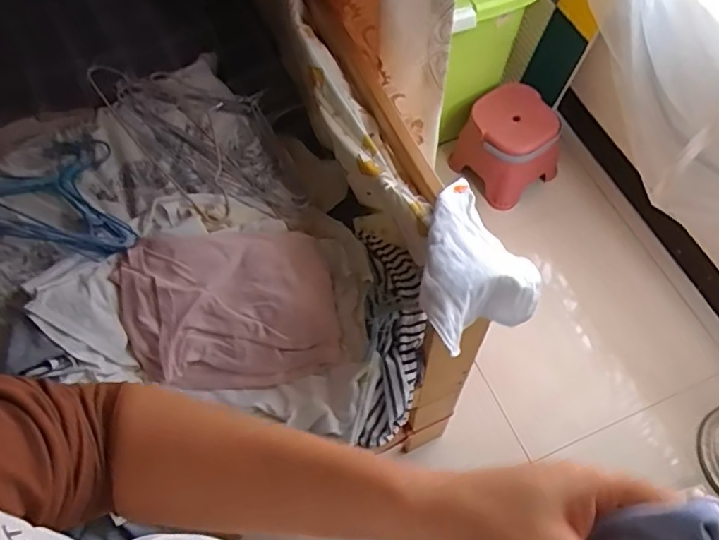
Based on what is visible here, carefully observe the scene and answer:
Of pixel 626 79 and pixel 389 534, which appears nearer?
pixel 389 534

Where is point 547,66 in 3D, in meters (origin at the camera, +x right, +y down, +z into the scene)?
(0.580, -0.608, 1.762)

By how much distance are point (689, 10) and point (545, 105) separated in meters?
0.40

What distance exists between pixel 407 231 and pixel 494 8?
933 millimetres

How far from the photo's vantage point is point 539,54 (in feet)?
5.72

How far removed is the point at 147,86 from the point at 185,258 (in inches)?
15.32

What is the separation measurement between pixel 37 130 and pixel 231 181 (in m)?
0.41

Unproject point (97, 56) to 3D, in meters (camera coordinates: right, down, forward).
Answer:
(-0.508, -0.407, 1.197)

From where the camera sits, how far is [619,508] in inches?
9.03

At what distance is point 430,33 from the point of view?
905 mm

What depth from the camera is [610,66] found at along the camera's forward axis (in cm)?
147.7

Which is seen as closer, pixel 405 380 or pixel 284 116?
pixel 405 380

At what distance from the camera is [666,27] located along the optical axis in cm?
130.8

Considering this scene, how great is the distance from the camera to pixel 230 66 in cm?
118.6

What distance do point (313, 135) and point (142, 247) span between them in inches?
15.24

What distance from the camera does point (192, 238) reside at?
856mm

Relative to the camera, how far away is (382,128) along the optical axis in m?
0.84

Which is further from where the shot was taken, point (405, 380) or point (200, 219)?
point (200, 219)

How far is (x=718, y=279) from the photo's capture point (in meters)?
1.43

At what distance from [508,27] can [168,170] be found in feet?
3.50

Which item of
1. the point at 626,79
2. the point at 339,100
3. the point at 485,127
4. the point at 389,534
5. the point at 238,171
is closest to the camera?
the point at 389,534

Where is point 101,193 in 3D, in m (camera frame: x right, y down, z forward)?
(-0.397, -0.112, 0.921)

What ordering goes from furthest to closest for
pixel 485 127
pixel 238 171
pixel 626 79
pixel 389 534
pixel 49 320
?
pixel 485 127
pixel 626 79
pixel 238 171
pixel 49 320
pixel 389 534
